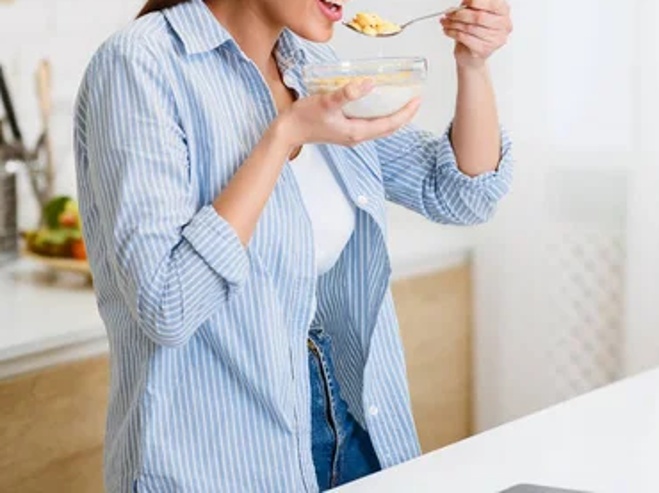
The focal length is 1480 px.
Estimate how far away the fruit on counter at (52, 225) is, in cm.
299.4
